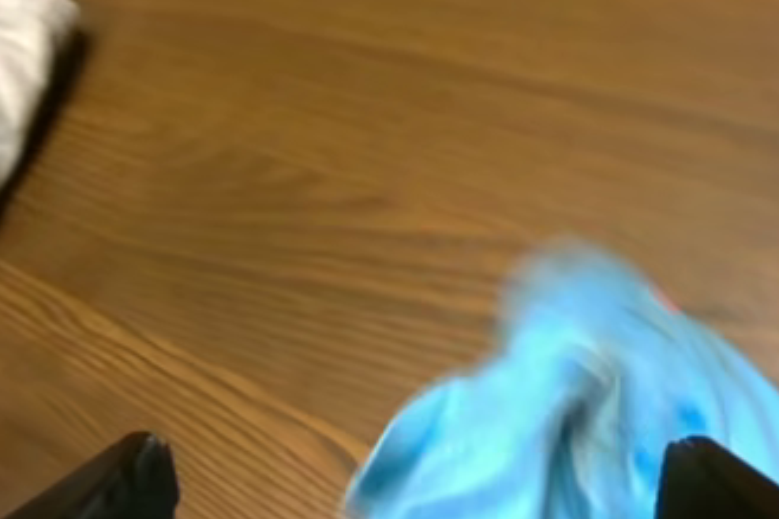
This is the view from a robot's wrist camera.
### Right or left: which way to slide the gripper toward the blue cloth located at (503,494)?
Right.

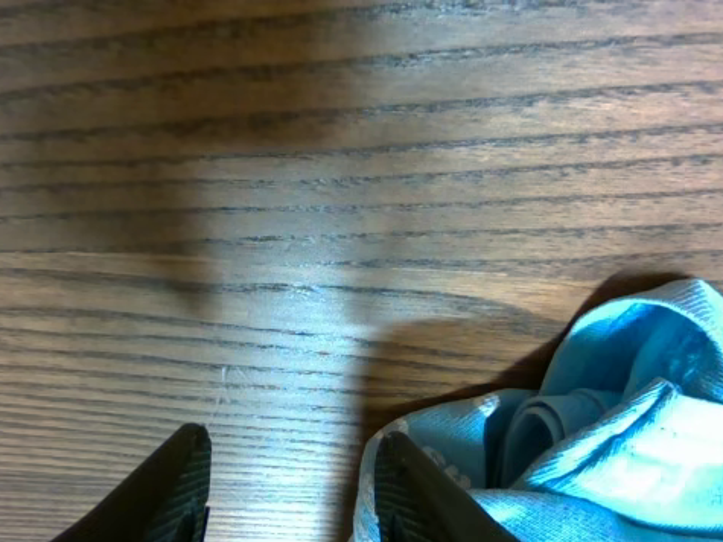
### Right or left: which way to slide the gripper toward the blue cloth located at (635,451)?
Right.

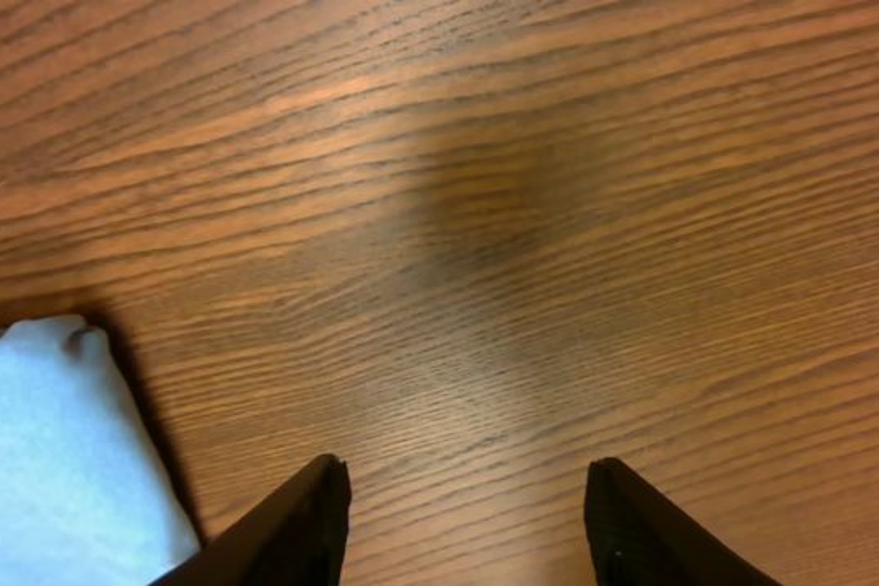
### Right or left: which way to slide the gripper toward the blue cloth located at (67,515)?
Left.

